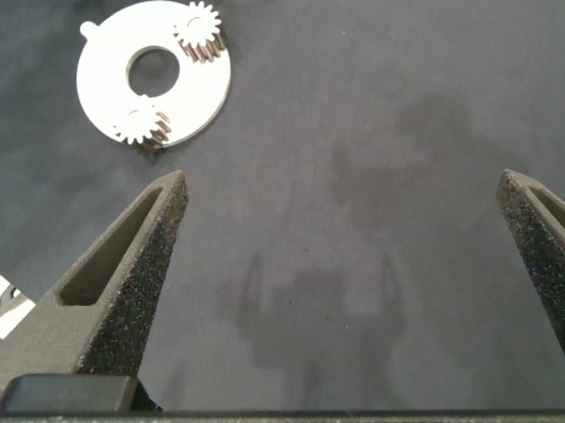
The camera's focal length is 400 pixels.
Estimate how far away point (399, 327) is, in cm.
32.4
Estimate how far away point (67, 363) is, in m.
0.066
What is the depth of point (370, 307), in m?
0.327
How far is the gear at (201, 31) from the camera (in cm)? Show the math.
Real size ≈ 3.8 cm
Endpoints: (176, 36), (219, 28)
Size in the image = √((219 - 176)² + (36 - 28)²) = 44 px
Depth = focal length · real size / size in the image = 400 · 3.8 / 44 = 34.5 cm
